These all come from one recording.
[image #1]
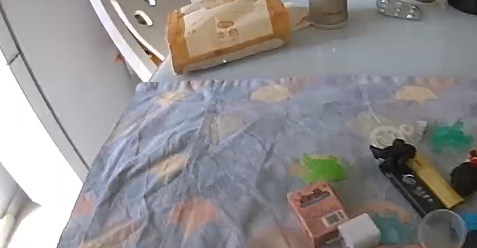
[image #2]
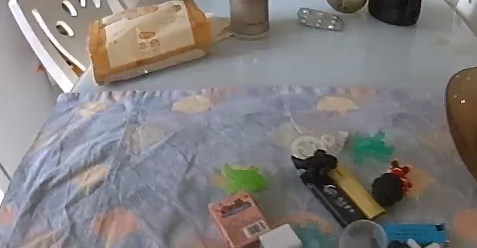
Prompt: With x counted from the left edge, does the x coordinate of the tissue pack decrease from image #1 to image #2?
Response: Yes

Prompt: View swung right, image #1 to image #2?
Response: Yes

